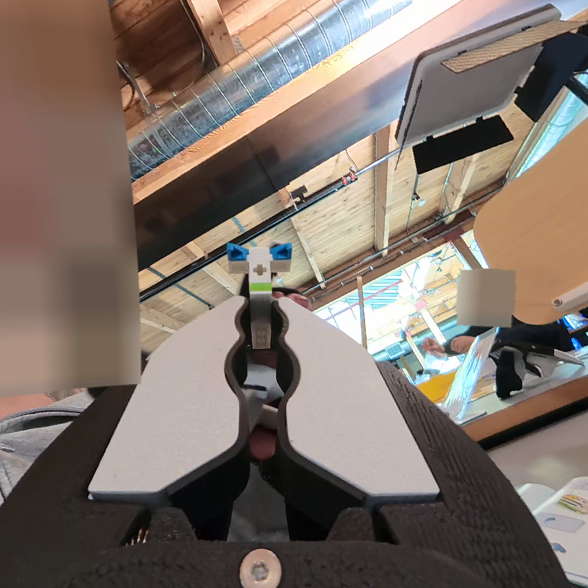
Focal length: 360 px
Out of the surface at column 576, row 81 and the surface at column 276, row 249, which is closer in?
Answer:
The surface at column 276, row 249 is in front.
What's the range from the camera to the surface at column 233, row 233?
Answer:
165.0 in.
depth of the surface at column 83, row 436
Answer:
It's 2.7 in away.
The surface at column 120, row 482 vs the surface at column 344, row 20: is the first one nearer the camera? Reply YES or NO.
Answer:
YES.
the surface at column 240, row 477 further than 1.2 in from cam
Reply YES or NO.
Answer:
YES.
